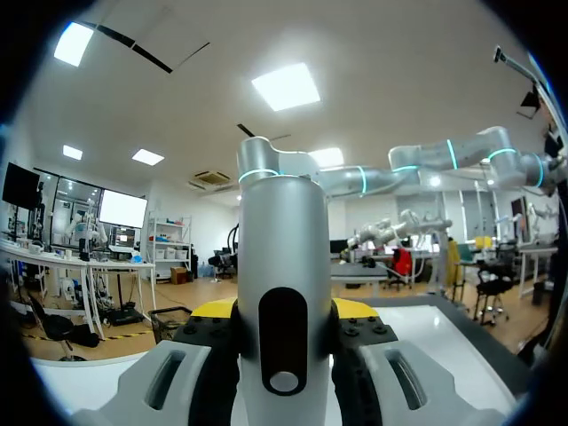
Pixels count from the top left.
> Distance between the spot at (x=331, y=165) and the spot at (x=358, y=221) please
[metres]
Close to 1.81 m.
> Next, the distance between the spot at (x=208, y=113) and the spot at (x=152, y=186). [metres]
About 3.18 m apart.
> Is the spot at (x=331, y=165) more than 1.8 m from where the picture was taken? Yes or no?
Yes
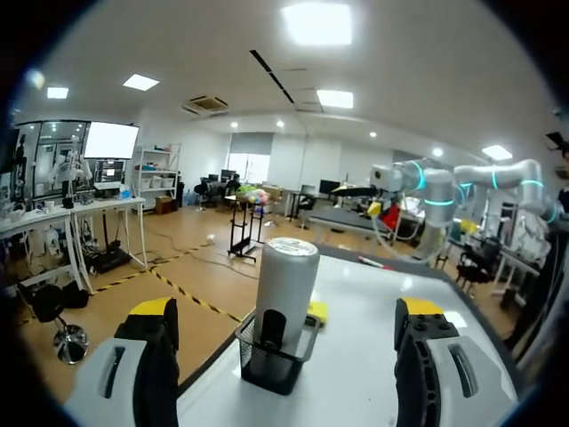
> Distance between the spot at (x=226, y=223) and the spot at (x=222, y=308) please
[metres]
Close to 2.65 m.
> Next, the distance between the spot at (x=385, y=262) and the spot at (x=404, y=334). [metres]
About 0.73 m apart.
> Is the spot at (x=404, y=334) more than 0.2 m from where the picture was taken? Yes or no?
No
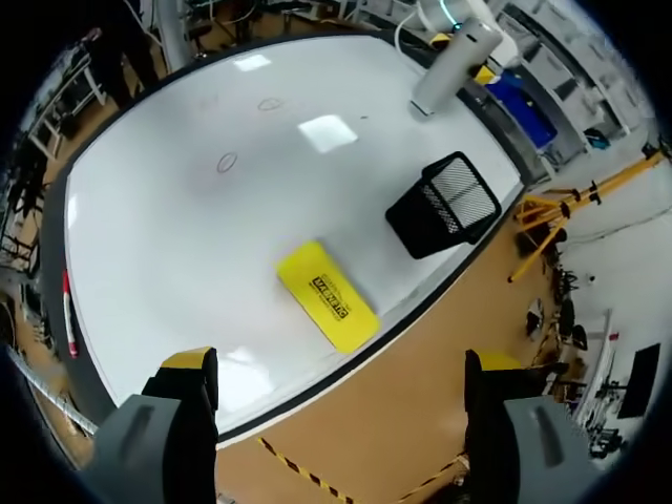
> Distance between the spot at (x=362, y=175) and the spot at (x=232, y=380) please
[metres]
Close to 0.29 m.
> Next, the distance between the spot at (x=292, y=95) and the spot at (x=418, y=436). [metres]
About 1.58 m apart.
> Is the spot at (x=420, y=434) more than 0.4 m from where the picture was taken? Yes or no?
Yes
